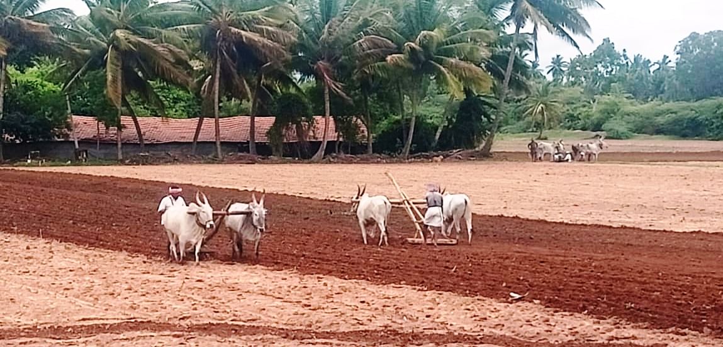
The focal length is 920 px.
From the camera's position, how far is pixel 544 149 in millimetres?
42219

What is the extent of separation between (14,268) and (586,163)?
98.7ft

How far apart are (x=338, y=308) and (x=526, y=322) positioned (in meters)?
2.03

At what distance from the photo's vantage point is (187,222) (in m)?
12.4

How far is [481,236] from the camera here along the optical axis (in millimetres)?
15734

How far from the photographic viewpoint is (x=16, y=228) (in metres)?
16.3

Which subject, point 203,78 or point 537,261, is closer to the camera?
point 537,261

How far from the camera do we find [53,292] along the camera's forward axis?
1081cm

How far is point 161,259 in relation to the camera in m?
13.1

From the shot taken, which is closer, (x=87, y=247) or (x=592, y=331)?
(x=592, y=331)

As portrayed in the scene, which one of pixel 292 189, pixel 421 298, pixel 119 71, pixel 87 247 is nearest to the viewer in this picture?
pixel 421 298

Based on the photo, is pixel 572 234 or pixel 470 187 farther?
pixel 470 187

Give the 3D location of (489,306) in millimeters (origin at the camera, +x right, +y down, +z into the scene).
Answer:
(1384, 1442, 9984)

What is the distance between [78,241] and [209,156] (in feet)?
91.7

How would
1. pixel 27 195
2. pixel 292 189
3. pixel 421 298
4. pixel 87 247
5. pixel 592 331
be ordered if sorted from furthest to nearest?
pixel 292 189
pixel 27 195
pixel 87 247
pixel 421 298
pixel 592 331

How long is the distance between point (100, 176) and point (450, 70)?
18.2 m

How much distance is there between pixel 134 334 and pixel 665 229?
11757 mm

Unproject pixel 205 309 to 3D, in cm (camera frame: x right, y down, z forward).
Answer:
(-167, 146, 988)

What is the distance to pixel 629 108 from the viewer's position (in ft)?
231

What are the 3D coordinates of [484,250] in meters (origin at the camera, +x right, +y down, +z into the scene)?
(1.81, 1.14, 13.63)

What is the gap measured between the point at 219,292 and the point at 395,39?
32.7 m

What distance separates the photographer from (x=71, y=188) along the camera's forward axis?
2406cm

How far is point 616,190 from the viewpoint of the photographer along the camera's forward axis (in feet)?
83.4
